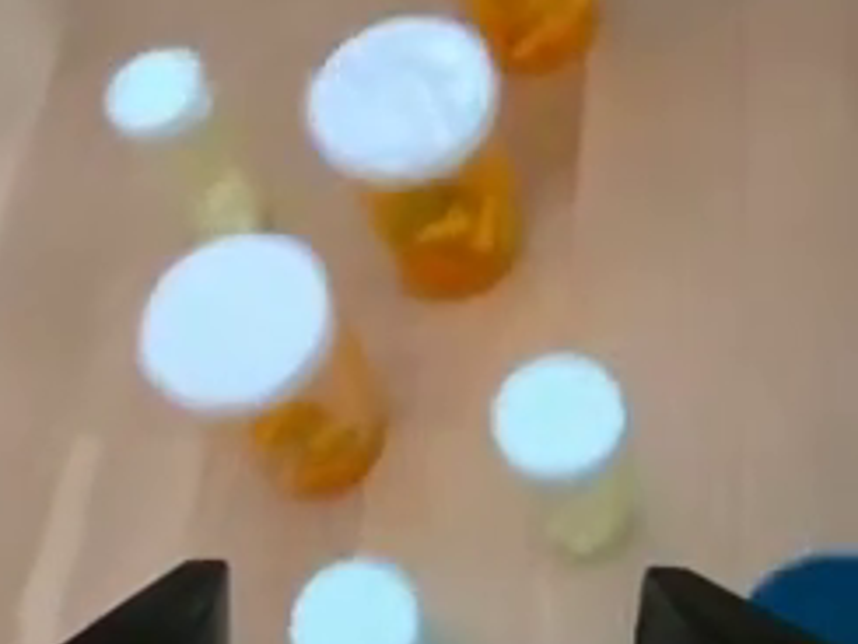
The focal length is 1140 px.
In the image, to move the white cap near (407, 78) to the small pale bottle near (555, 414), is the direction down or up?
down
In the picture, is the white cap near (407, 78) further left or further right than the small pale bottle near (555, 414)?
left
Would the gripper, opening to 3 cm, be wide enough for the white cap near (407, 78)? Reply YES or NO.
NO
